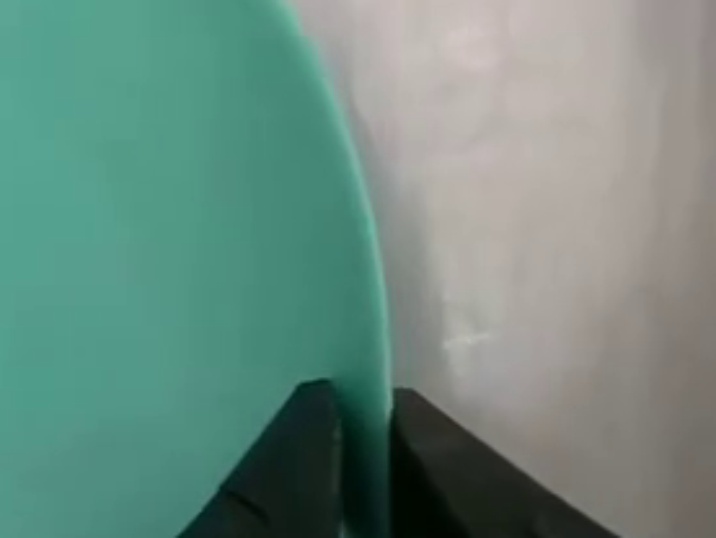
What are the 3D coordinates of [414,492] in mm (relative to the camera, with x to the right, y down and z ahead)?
(5, 21, 80)

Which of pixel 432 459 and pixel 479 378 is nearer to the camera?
pixel 432 459

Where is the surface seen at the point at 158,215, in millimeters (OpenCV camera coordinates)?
(-29, -8, 121)

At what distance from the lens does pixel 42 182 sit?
0.408ft

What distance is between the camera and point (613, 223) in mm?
115

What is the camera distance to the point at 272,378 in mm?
116

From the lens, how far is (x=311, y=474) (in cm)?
7.8

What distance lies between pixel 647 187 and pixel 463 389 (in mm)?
36

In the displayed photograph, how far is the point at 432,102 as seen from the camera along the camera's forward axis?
12.3 cm

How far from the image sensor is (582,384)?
112mm

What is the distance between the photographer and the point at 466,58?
0.12 metres

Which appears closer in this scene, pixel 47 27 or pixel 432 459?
pixel 432 459

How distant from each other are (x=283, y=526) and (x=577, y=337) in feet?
0.19

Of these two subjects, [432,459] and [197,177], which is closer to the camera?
[432,459]

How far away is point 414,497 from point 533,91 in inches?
2.53

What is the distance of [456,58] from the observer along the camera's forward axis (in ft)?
0.40

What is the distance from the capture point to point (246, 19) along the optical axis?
0.12 m

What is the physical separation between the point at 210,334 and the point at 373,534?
37 mm

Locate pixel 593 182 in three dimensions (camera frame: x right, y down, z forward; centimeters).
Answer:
(3.1, -1.2, 11.6)

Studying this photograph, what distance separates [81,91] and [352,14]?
42mm
